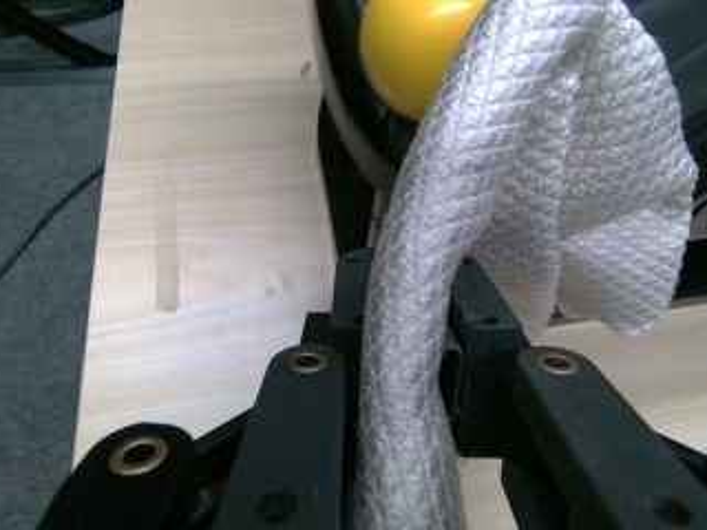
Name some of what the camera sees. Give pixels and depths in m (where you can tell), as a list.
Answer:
- yellow ball knob (414,45)
- white quilted cloth (544,166): 0.086 m

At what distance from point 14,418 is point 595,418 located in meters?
0.951

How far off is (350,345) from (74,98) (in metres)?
1.341

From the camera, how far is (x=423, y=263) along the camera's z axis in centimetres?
7.4

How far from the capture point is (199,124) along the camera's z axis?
10.47 inches

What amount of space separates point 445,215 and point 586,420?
1.35 inches

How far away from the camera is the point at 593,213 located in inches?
3.87

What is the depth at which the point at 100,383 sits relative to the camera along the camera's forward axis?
0.623 ft

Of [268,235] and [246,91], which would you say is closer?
[268,235]

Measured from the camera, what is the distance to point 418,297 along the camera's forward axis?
0.074 m

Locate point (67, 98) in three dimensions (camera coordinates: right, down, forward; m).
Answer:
(-0.691, -0.404, 1.162)

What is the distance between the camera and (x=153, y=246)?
0.224m

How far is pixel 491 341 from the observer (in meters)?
0.078

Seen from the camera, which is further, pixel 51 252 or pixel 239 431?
pixel 51 252

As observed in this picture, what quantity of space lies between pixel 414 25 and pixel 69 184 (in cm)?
111.2

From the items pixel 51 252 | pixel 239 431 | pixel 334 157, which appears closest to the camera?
pixel 239 431

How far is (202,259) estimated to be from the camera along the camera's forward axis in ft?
0.726

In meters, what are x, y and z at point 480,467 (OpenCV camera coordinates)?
(0.049, 0.077, 0.182)
